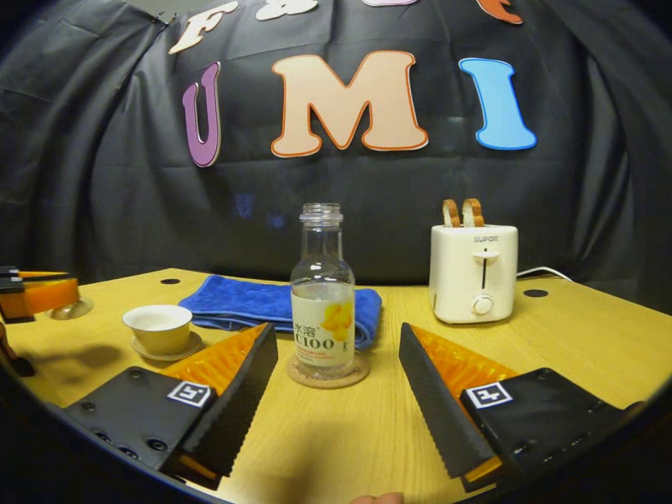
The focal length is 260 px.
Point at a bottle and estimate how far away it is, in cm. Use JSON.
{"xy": [321, 277], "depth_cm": 22.8}
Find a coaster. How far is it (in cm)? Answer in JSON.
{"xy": [361, 366], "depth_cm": 25.7}
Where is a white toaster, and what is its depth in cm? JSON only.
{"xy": [473, 251], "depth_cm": 33.4}
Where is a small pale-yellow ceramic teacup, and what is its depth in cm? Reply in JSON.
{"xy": [157, 322], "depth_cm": 22.9}
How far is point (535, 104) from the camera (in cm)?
48.8
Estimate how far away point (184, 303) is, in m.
0.371
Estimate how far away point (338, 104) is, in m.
0.577
